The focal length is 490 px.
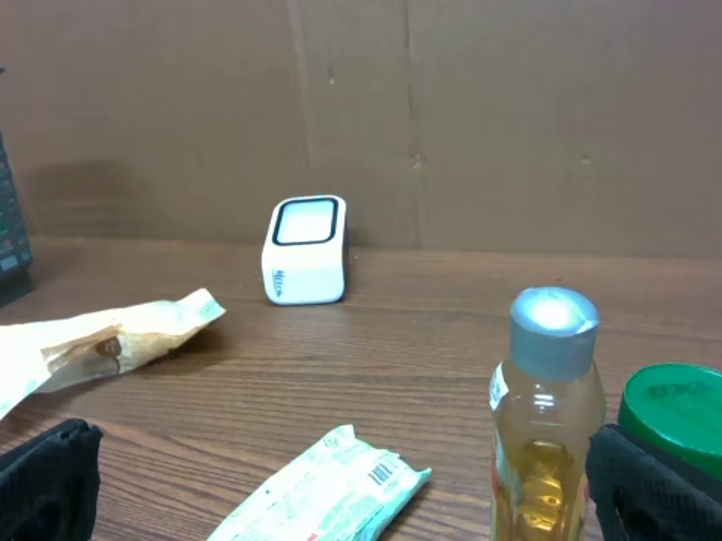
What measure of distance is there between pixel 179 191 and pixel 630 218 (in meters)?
0.623

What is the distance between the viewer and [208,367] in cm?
45.2

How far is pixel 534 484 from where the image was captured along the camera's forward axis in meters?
0.190

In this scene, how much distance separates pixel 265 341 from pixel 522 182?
34.4 cm

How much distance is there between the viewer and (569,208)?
1.858 feet

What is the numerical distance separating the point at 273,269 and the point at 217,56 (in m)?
0.315

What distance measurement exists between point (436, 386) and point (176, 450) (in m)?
0.204

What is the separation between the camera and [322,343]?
47.0 centimetres

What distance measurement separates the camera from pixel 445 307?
506 mm

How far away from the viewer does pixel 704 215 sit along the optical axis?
20.55 inches

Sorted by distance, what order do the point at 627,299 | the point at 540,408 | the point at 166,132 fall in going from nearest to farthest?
1. the point at 540,408
2. the point at 627,299
3. the point at 166,132

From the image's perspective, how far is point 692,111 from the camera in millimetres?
486

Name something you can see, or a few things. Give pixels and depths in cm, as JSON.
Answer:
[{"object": "white barcode scanner", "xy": [304, 250], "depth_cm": 52.6}, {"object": "brown cardboard wall", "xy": [482, 122], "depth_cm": 55.9}, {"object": "crumpled cream pouch", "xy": [81, 349], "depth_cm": 41.6}, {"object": "yellow bottle", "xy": [542, 421], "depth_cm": 18.1}, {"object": "green-lidded jar", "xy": [706, 429], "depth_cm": 22.2}, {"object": "green-white packet", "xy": [328, 492], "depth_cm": 28.4}]

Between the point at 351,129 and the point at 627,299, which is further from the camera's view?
the point at 351,129

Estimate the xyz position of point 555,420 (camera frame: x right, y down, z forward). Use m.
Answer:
(0.072, 0.055, 0.180)

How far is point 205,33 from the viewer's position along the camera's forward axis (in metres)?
0.627

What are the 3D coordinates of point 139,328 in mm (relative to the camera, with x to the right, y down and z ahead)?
(-196, 51, 428)

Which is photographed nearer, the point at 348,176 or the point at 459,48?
the point at 459,48
